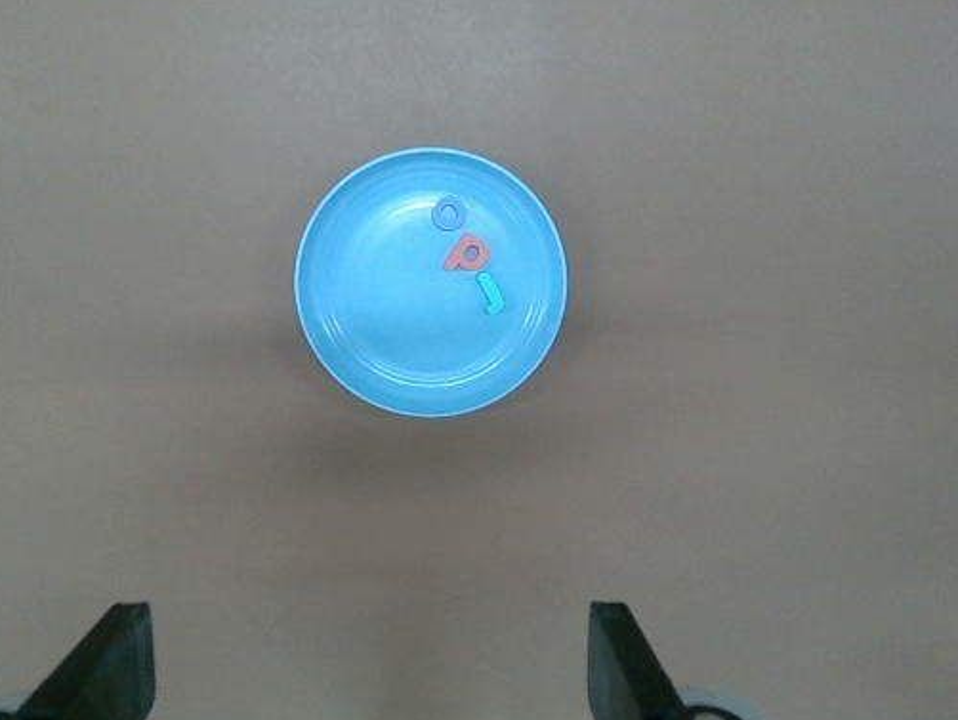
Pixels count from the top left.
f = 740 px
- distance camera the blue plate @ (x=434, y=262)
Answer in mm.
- Around 551 mm.
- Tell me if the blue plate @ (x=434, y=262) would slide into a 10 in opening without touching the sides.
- yep
